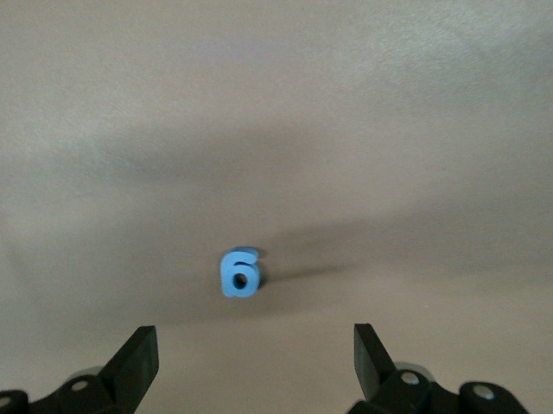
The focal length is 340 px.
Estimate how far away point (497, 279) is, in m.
0.210
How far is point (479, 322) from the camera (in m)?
0.220
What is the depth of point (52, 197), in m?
0.214
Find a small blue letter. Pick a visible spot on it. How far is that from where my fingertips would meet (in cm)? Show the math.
Where the fingertips would meet: at (256, 329), depth ≈ 16.4 cm
Small blue letter: at (240, 278), depth ≈ 22.1 cm
Ahead = object depth - fingertip depth = 22.1 - 16.4 = 5.7 cm
Right of the fingertips ≈ -1.4 cm
Down from the fingertips ≈ -1.4 cm
Distance = sqrt(ahead^2 + right^2 + down^2) = sqrt(5.7^2 + (-1.4)^2 + (-1.4)^2) = 6.0 cm
